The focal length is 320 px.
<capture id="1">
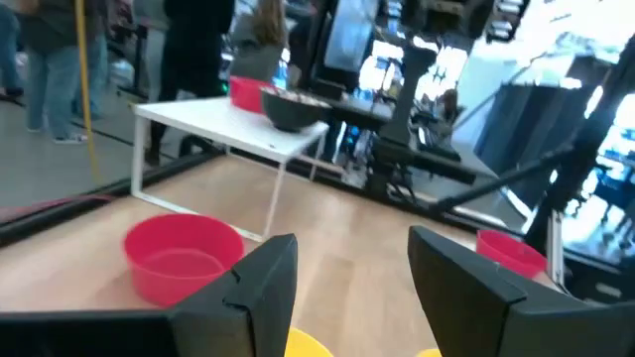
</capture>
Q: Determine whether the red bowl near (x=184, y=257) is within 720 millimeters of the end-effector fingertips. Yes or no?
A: yes
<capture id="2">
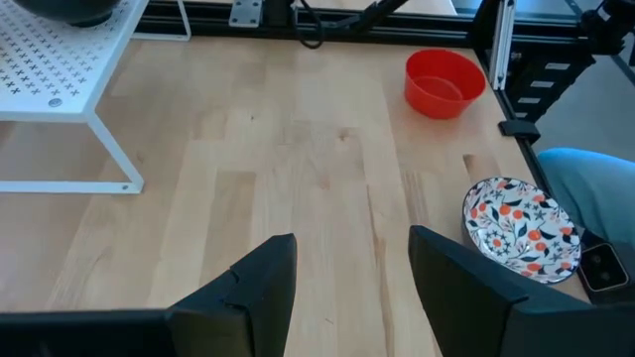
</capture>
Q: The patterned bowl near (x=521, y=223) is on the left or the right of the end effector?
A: right
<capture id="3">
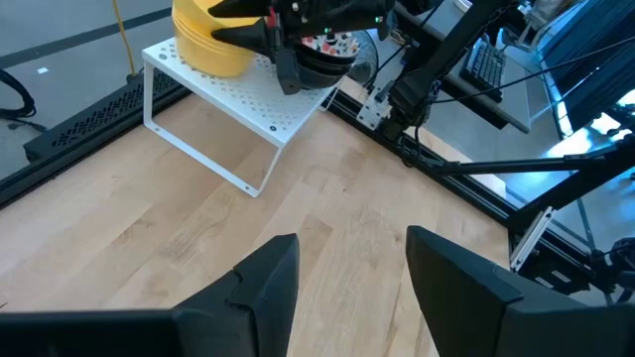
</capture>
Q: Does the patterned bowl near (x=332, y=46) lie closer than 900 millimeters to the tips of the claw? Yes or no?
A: yes
